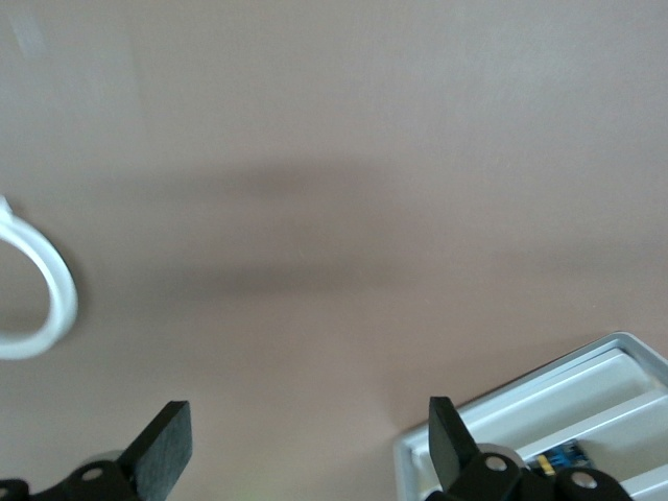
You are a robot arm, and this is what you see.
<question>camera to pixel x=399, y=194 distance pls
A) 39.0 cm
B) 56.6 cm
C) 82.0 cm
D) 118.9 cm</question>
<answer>A</answer>
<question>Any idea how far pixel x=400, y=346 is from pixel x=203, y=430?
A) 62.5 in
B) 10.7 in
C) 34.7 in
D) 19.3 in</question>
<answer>B</answer>
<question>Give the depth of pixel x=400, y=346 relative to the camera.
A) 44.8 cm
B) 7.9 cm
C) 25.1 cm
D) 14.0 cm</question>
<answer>A</answer>
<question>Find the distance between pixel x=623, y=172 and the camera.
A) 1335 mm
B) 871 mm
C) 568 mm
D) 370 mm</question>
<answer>D</answer>
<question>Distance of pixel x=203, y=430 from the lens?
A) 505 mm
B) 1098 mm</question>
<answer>A</answer>
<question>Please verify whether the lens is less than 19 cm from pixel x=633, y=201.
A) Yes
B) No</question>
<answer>B</answer>
